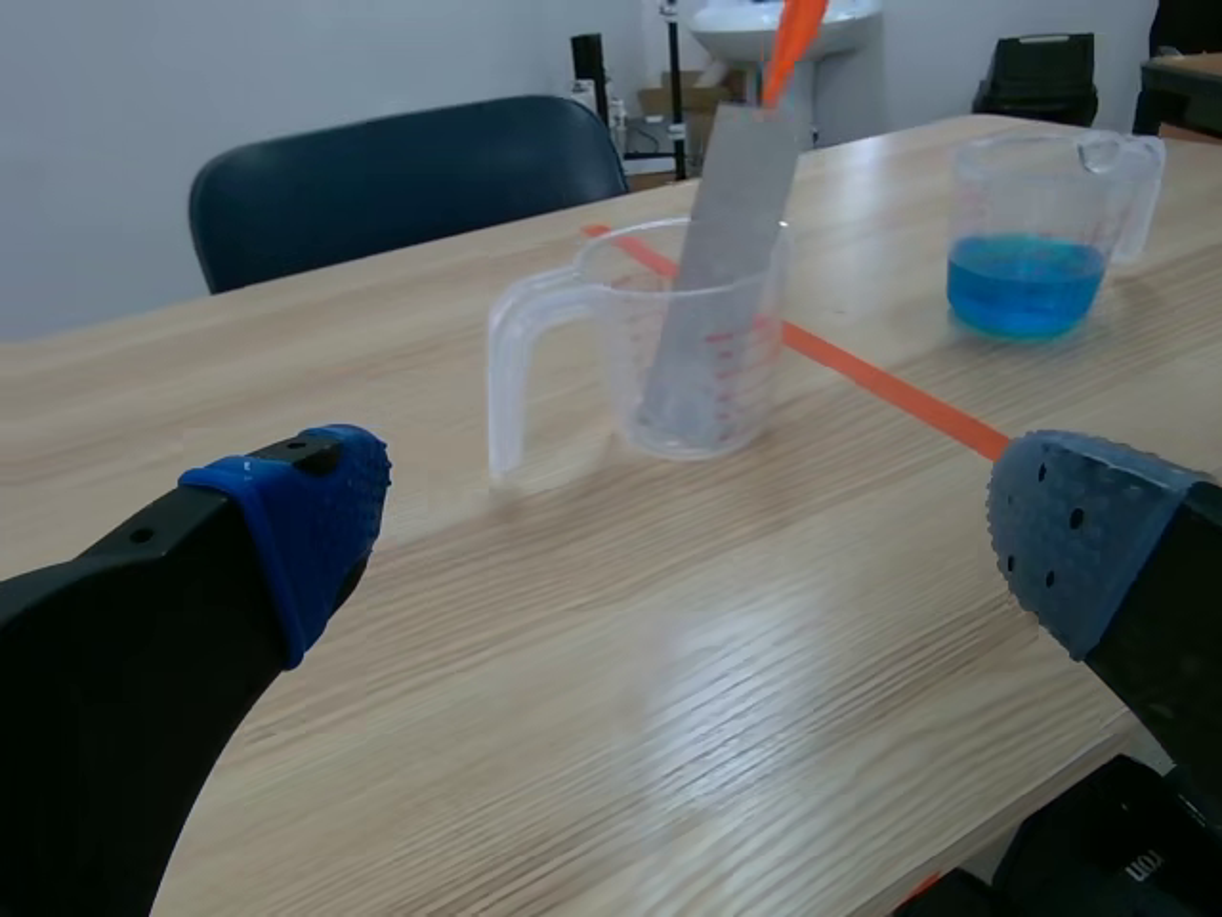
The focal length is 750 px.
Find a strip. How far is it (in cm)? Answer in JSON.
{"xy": [688, 352], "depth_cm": 29.1}
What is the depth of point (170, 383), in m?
0.45
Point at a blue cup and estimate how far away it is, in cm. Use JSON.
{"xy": [1041, 213], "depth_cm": 36.6}
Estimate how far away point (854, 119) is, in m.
2.45
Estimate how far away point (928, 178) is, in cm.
66.9
